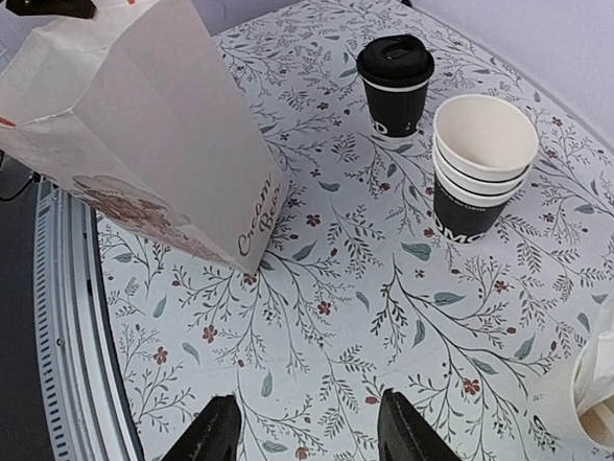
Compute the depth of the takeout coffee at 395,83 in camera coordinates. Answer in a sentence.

The image puts the takeout coffee at 395,83 at a depth of 34.5 cm.

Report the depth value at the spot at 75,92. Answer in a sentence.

The scene depth at the spot at 75,92 is 27.5 cm.

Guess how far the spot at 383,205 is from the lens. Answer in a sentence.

The depth of the spot at 383,205 is 39.7 cm.

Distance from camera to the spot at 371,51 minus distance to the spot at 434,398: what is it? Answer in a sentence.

Depth-wise, the spot at 371,51 exceeds the spot at 434,398 by 7.8 cm.

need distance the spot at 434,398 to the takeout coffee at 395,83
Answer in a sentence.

The vector from the spot at 434,398 to the takeout coffee at 395,83 has a length of 31.3 cm.

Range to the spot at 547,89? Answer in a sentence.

The estimated depth of the spot at 547,89 from the camera is 46.1 cm.

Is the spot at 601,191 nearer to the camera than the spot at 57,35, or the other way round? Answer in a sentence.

In this photo, of the spot at 57,35 and the spot at 601,191, the one closer to the camera is the spot at 57,35.

